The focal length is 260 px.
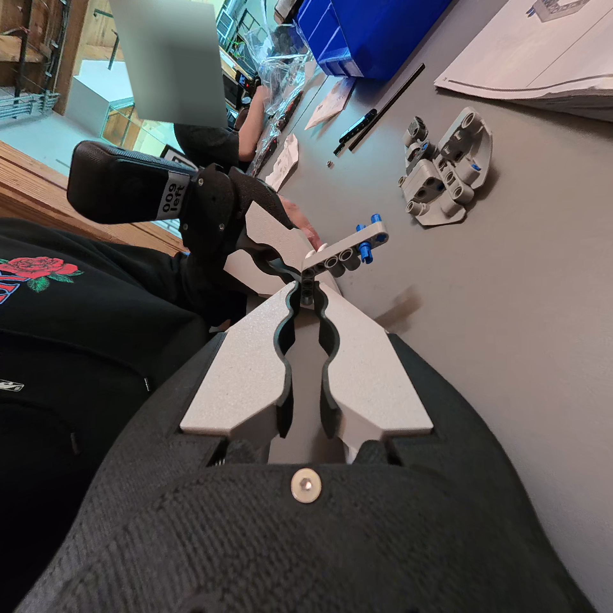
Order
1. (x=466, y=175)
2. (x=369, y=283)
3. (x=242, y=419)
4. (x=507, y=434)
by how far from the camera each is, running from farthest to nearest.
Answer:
(x=369, y=283)
(x=466, y=175)
(x=507, y=434)
(x=242, y=419)

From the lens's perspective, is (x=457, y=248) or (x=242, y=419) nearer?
(x=242, y=419)

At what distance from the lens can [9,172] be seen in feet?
2.00

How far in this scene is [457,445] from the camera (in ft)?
0.20

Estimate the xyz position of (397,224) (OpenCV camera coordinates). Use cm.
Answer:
(6.5, -5.9, 18.4)

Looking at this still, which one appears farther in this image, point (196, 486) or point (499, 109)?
point (499, 109)

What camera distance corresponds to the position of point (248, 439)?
0.219ft

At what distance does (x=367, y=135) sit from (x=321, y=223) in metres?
0.11

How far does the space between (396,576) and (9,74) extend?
6176 mm

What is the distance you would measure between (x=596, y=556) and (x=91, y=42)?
23.548 ft

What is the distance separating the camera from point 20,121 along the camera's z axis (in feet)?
11.01

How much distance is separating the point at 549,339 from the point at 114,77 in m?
7.03

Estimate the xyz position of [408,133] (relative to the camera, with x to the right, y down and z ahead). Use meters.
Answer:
(0.076, -0.129, 0.191)

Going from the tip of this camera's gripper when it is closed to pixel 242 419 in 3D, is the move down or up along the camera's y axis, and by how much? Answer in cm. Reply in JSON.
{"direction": "down", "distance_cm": 4.3}

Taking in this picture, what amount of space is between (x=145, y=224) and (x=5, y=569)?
832 mm

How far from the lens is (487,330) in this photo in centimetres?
11.0

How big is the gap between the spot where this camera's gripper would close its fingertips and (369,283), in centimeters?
5.2

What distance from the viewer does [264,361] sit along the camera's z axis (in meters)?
0.08

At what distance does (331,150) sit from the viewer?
1.149 feet

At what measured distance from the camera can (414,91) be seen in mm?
245

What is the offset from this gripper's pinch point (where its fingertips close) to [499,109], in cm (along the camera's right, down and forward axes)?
(11.7, -10.5, 0.4)

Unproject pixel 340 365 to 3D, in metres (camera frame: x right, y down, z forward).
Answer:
(0.011, 0.019, 0.081)

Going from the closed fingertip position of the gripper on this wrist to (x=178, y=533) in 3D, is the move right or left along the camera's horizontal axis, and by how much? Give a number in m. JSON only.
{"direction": "left", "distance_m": 0.022}

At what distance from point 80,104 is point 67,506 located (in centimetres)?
610.3

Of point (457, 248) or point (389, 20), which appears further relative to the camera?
point (389, 20)

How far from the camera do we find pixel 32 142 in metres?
3.24

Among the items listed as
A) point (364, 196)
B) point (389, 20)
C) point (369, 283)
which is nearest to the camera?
point (369, 283)
